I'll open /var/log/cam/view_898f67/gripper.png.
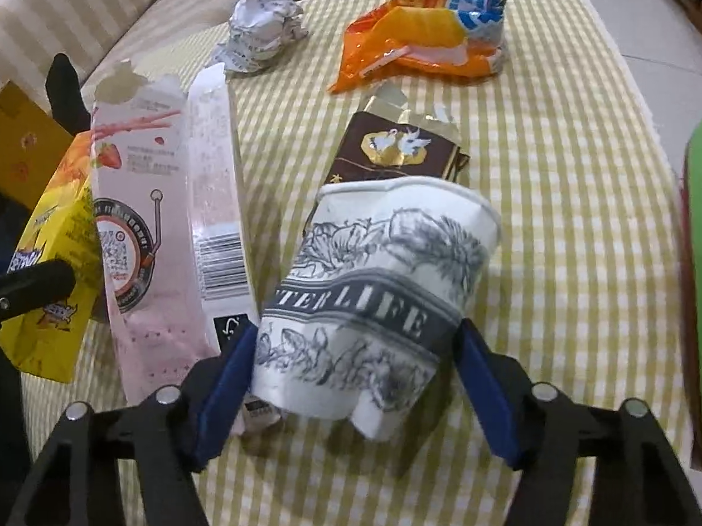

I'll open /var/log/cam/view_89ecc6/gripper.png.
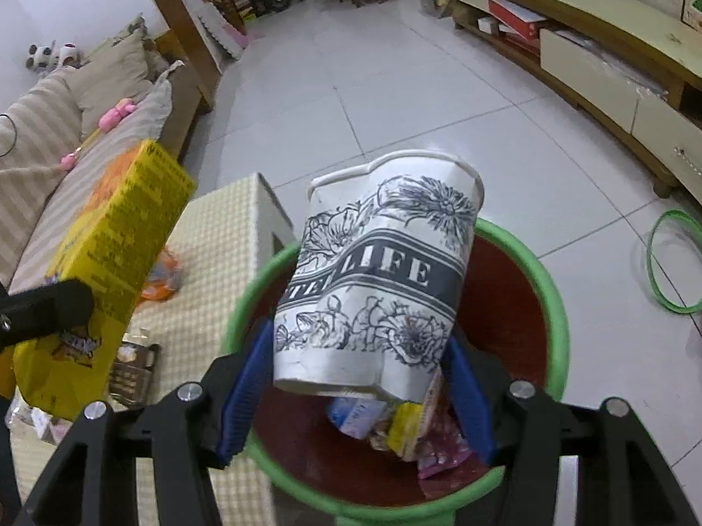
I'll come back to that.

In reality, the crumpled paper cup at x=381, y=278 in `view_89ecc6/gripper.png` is 2.2 in wide.
